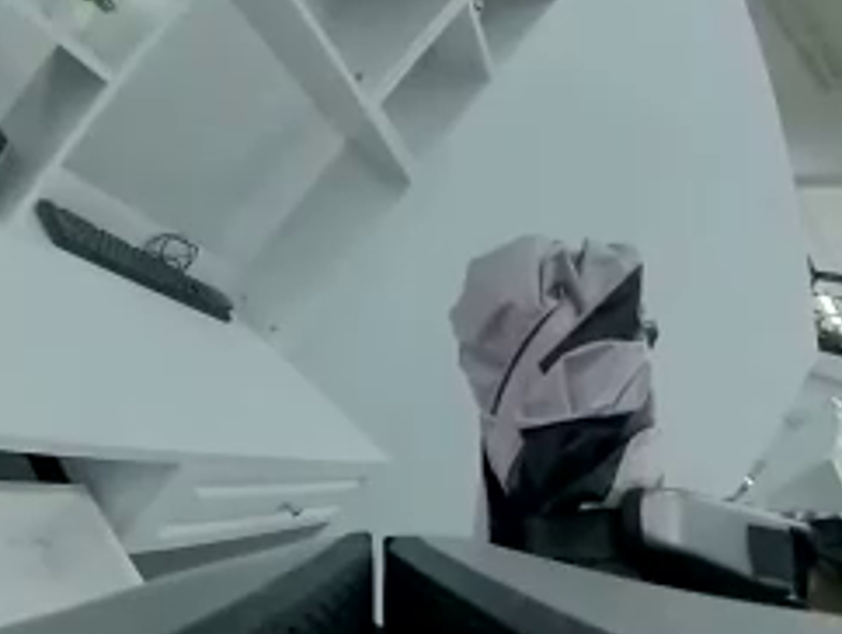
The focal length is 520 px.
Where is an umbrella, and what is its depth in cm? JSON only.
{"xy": [554, 381], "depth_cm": 18.5}
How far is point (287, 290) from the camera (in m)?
1.195
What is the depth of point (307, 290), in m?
1.172
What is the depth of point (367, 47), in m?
0.968
